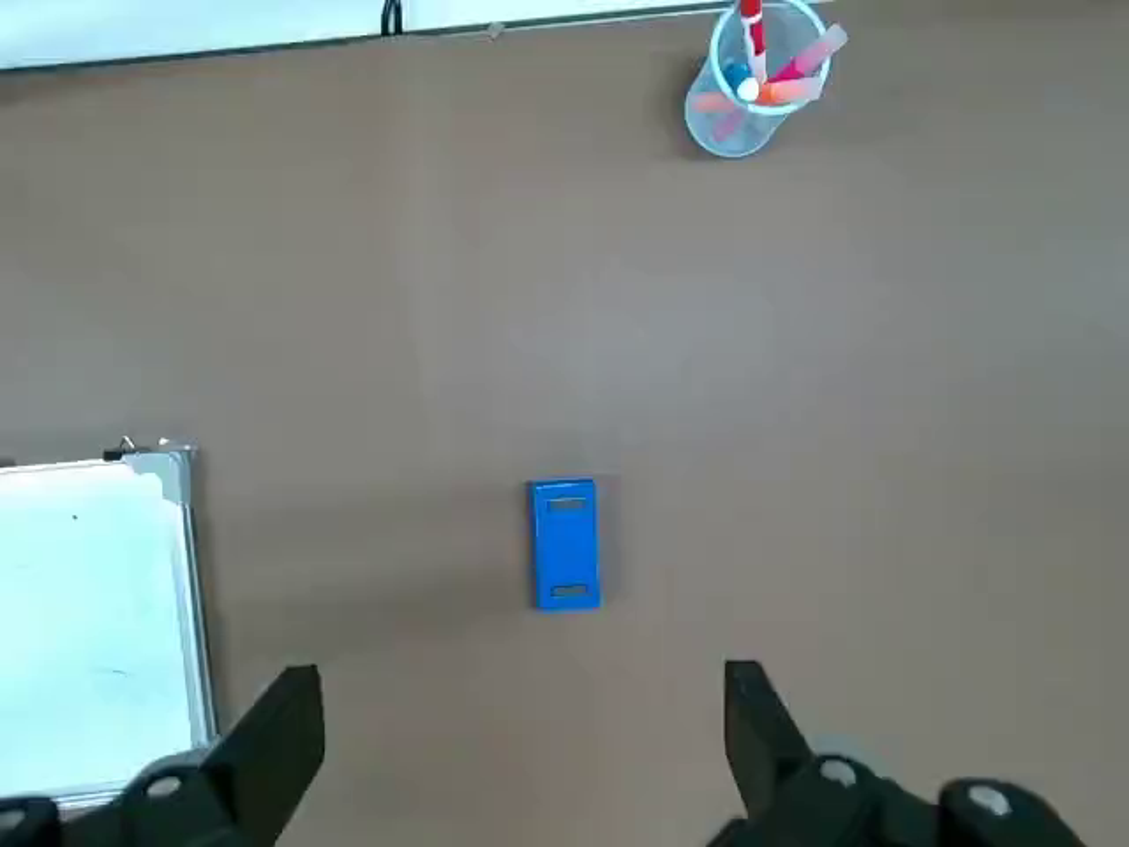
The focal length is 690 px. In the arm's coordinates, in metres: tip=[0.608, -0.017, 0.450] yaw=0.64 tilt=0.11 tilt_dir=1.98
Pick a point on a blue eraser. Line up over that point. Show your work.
Blue eraser: at (561, 503)
Where the gripper would land: (545, 489)
Error right in the image: about 0.013 m
Error up in the image: about -0.011 m
Image right, in the arm's axes = (cos(yaw), sin(yaw)) = (cos(0.64), sin(0.64)) = (0.802, 0.597)
Image up, in the arm's axes = (-sin(yaw), cos(yaw)) = (-0.597, 0.802)
Move = error right * image right + error up * image up = 0.013 * (0.802, 0.597) + (-0.011) * (-0.597, 0.802) = (0.017, -0.001) m
Target = tip + move = (0.608, -0.017) + (0.017, -0.001) = (0.625, -0.018) m
Distance to move = sqrt(0.017^2 + (-0.001)^2) = 0.017 m
Lined up before the move (within 0.02 m)? 0.017 < 0.02, so yes
